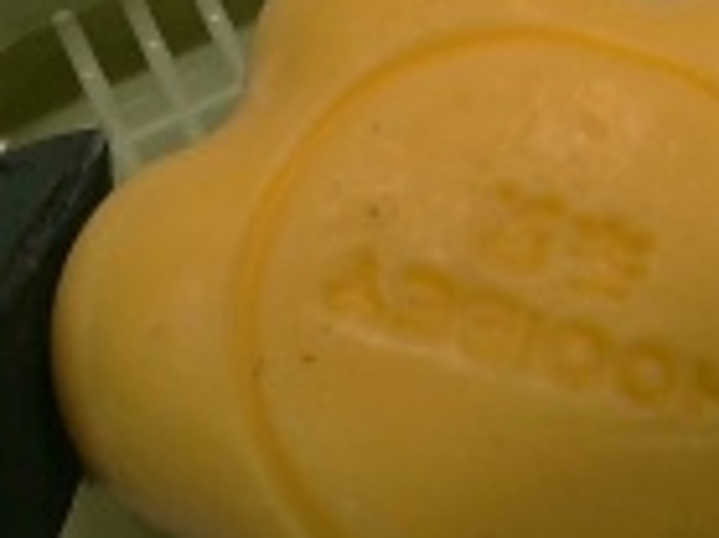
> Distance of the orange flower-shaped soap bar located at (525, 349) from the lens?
0.065 metres
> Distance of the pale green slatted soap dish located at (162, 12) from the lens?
0.141 metres
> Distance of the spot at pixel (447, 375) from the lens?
0.065 metres
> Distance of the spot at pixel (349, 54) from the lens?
0.069 metres
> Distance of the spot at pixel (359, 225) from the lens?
0.066 metres
